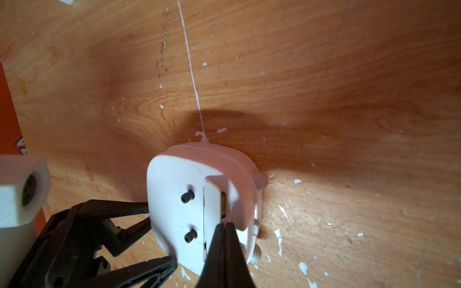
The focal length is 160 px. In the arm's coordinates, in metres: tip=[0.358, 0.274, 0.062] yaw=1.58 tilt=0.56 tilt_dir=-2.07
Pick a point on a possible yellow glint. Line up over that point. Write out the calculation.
Possible yellow glint: at (224, 199)
Spot straight below the gripper: (254, 194)
Offset right in the picture ≈ -0.003 m
Offset up in the picture ≈ 0.018 m (as if seen from straight overhead; perspective puts the point's pixel below the landing spot)
Picture right, in the arm's axes = (cos(yaw), sin(yaw)) = (cos(1.58), sin(1.58)) = (-0.009, 1.000)
Picture up, in the arm's axes = (-sin(yaw), cos(yaw)) = (-1.000, -0.009)
Move = offset right * picture right + offset up * picture up = -0.003 * (-0.009, 1.000) + 0.018 * (-1.000, -0.009) = (-0.018, -0.003) m
Target = tip + move = (0.358, 0.274) + (-0.018, -0.003) = (0.340, 0.271) m
Length of the move = sqrt((-0.018)^2 + (-0.003)^2) = 0.018 m
Lined up before the move (within 0.02 m)? 0.018 < 0.02, so yes
